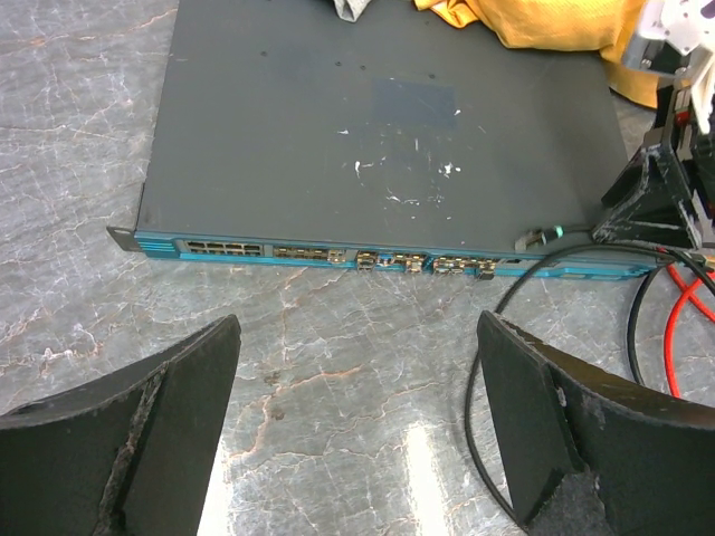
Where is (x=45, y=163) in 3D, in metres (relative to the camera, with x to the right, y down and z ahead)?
(-0.270, -0.090, 0.366)

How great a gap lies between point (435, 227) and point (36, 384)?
1.048 feet

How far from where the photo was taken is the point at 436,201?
37.2cm

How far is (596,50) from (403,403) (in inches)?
17.08

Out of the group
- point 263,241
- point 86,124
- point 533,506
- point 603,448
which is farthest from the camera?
point 86,124

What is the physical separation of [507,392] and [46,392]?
12.98 inches

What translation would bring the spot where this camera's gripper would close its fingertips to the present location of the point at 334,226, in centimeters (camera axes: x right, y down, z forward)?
(-2.1, -5.3, 19.6)

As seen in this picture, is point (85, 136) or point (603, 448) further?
point (85, 136)

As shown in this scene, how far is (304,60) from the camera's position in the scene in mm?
401

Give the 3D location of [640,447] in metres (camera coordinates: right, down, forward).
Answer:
(0.040, 0.025, 0.062)

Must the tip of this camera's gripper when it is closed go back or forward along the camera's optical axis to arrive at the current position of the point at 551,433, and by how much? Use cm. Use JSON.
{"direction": "back", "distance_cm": 5.9}

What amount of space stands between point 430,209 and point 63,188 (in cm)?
30.8

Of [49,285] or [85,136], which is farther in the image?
[85,136]

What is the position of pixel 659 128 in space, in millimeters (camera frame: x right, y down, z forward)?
(193, -92, 282)

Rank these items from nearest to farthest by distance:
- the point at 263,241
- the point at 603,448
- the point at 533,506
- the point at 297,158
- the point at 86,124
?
the point at 603,448 < the point at 533,506 < the point at 263,241 < the point at 297,158 < the point at 86,124

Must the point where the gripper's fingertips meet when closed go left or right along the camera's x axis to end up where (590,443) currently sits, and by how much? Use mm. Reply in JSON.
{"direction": "right", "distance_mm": 41}

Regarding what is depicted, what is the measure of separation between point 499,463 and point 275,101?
356 millimetres

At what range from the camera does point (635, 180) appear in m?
0.36

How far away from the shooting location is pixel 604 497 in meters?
0.07

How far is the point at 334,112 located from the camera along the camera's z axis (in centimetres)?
38.6

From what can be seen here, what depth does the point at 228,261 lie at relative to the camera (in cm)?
36.1

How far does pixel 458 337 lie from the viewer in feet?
1.24

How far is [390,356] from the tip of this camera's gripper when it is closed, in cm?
21.9

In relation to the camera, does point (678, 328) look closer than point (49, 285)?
No

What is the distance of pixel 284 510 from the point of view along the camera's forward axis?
30.8 centimetres

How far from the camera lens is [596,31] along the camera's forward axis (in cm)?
42.5

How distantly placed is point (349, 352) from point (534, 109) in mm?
299
